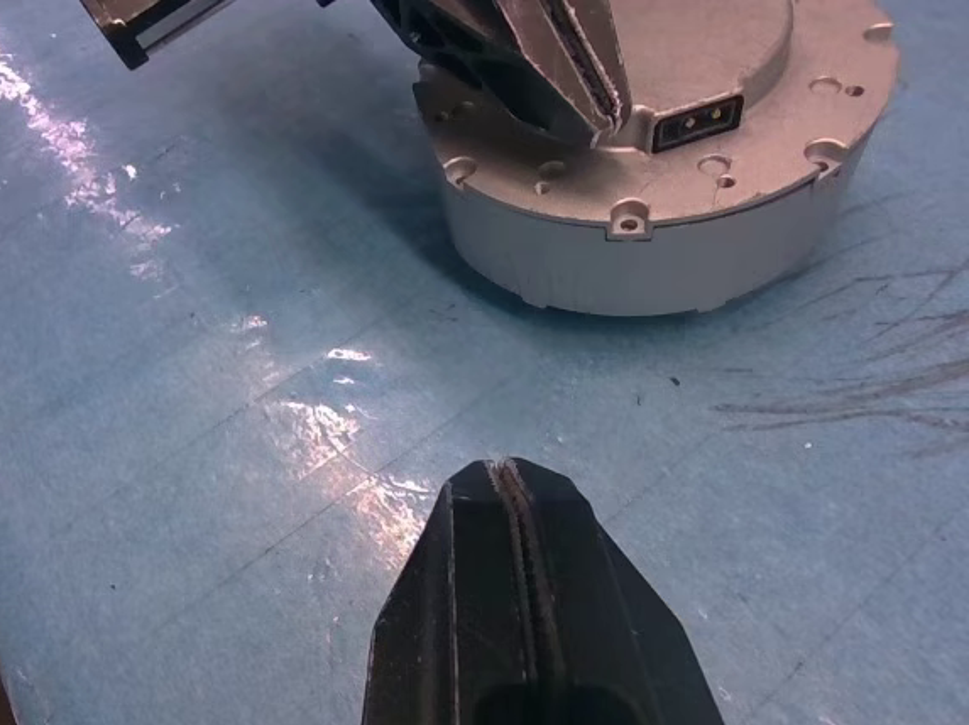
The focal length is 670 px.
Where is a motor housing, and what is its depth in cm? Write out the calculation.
Location: (631, 254)
Endpoints: (437, 158), (859, 158)
Apparent size = 859 − 437 = 422 px
Physical size ≈ 8.3 cm
Distance = focal length × physical size ÷ apparent size = 670 × 8.3 ÷ 422 = 13.2 cm
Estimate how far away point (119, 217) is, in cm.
20.9
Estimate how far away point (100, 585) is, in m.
0.144
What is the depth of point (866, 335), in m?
0.144
